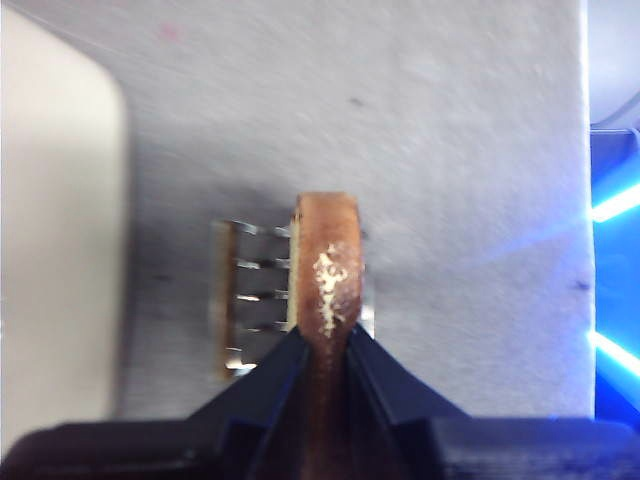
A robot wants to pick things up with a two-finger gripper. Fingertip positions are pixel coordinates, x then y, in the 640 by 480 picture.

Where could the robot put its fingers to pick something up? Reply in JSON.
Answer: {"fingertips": [[214, 293], [263, 286]]}

